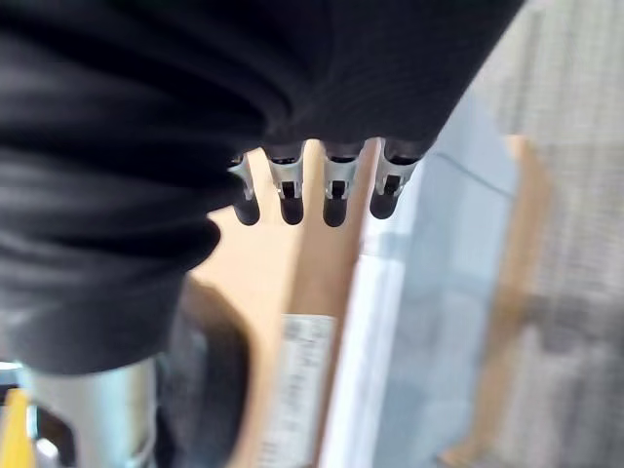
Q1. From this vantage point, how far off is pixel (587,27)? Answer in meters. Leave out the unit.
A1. 0.523

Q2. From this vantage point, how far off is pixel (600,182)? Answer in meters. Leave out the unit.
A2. 0.482

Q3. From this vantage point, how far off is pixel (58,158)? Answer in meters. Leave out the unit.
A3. 0.047

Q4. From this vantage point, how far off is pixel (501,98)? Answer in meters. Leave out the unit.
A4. 0.618

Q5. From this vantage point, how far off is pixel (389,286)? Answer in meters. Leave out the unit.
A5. 0.221

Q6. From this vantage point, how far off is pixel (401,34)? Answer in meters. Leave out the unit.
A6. 0.057

